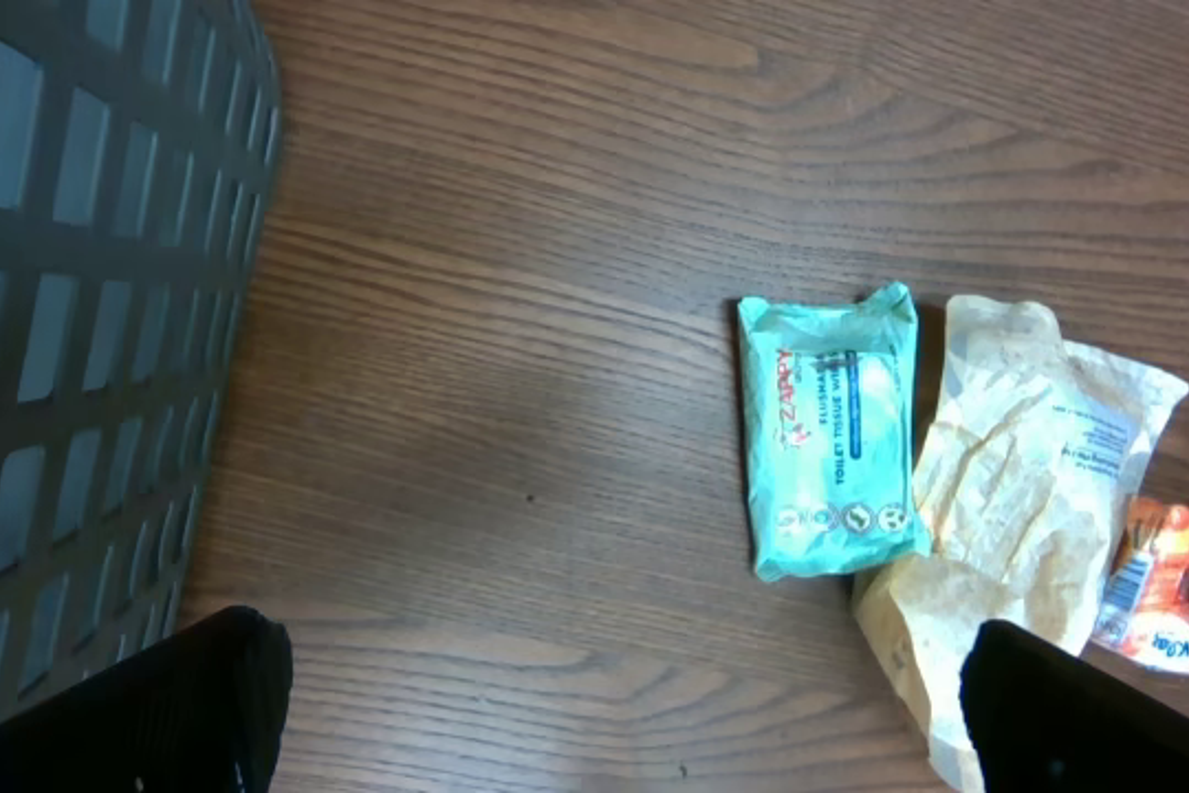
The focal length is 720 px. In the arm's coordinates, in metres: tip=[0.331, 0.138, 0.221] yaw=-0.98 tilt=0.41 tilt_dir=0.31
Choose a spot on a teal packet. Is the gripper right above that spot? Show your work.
Teal packet: at (828, 355)
Where the gripper would land: (558, 440)
Gap right in the image ≈ 0.114 m
Gap up in the image ≈ 0.039 m
Image right, in the arm's axes = (cos(yaw), sin(yaw)) = (cos(-0.98), sin(-0.98)) = (0.557, -0.830)
Image up, in the arm's axes = (-sin(yaw), cos(yaw)) = (0.830, 0.557)
Move = gap right × image right + gap up × image up = 0.114 × (0.557, -0.830) + 0.039 × (0.830, 0.557) = (0.096, -0.073) m
Goal = tip + move = (0.331, 0.138) + (0.096, -0.073) = (0.427, 0.065) m
Length of the move = √(0.096² + (-0.073)²) = 0.121 m
Lined up (within 0.02 m)? 0.121 ≥ 0.02, so no
